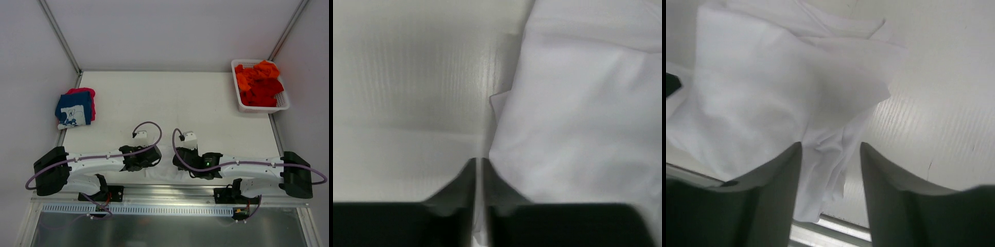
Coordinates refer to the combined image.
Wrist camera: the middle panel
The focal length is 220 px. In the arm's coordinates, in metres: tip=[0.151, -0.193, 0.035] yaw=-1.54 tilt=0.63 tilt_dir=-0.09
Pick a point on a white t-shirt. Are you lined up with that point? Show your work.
White t-shirt: pixel (577, 111)
Where the gripper would land if it went straight down: (470, 152)
Error right in the image ≈ 0.075 m
Error up in the image ≈ 0.034 m
Image right, in the arm's axes = (cos(yaw), sin(yaw)) = (cos(-1.54), sin(-1.54)) = (0.031, -1.000)
Image up, in the arm's axes = (-sin(yaw), cos(yaw)) = (1.000, 0.031)
Move = error right × image right + error up × image up = 0.075 × (0.031, -1.000) + 0.034 × (1.000, 0.031) = (0.036, -0.074) m
Goal = tip + move = (0.151, -0.193) + (0.036, -0.074) = (0.187, -0.267) m
Distance to move = √(0.036² + (-0.074)²) = 0.082 m
Lined up (within 0.02 m)? 0.082 ≥ 0.02, so no
